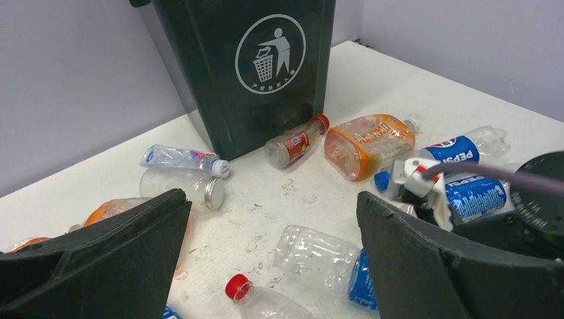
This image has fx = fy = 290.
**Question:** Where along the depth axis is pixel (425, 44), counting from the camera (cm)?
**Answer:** Roughly 77 centimeters

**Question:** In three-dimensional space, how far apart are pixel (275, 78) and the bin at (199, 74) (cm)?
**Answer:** Roughly 13 centimeters

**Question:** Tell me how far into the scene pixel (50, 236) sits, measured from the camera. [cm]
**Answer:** Roughly 49 centimeters

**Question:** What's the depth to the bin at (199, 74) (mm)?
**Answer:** Roughly 418 millimeters

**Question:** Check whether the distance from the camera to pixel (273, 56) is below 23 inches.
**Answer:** Yes

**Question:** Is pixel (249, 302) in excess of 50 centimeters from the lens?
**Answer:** No

